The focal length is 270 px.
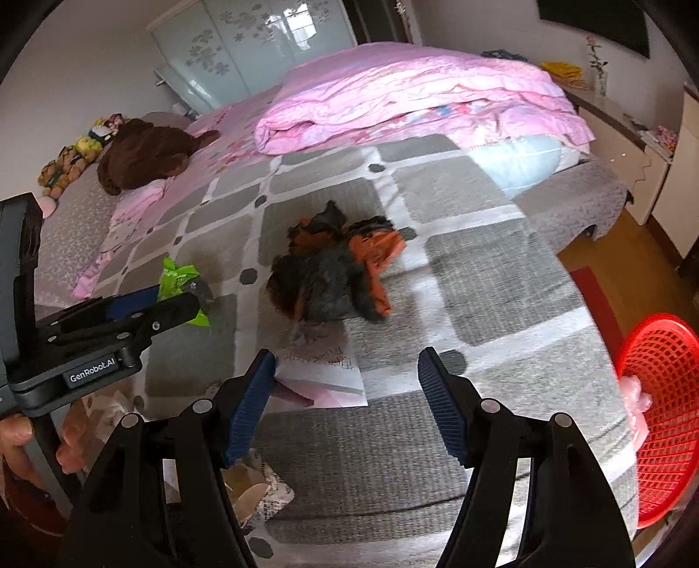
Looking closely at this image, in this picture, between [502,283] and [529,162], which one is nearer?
[502,283]

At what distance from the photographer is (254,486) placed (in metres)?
0.091

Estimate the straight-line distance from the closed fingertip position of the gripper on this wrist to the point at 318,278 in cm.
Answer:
4.4

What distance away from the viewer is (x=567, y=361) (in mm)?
112

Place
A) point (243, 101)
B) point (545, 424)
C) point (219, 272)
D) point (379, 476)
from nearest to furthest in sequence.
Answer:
point (545, 424)
point (379, 476)
point (219, 272)
point (243, 101)

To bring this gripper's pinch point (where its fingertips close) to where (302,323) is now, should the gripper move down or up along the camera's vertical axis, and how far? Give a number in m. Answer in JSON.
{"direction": "up", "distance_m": 0.018}

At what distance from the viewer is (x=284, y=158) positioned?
35.9cm

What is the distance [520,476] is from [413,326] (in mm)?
109

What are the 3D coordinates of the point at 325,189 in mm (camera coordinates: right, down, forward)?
(-21, -97, 253)

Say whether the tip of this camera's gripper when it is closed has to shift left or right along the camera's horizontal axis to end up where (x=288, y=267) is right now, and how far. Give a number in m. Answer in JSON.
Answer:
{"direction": "left", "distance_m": 0.033}

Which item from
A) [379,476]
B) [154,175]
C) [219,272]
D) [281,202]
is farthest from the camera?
[154,175]

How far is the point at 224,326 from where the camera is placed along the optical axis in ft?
0.624

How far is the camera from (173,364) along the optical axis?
184mm

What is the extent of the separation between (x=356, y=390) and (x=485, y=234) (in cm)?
14.0

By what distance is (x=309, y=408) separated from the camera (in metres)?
0.142

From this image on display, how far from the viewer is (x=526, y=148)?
50.0cm

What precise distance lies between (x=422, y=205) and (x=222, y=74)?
364.4 centimetres

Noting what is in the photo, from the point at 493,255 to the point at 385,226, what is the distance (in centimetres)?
7.8

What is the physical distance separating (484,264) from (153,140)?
1456mm

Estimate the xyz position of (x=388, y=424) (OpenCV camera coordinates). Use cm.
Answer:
(2.2, 7.2, 12.7)

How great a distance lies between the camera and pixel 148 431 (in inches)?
2.39

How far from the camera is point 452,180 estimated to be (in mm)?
217

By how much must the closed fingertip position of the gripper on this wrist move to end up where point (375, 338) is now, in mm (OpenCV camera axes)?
(16, -7, 27)

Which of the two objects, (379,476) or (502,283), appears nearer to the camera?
(379,476)

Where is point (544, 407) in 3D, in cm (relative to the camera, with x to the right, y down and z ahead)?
(10.6, 6.4, 10.5)

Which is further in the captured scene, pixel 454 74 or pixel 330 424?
pixel 454 74

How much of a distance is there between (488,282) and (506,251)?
0.031 m
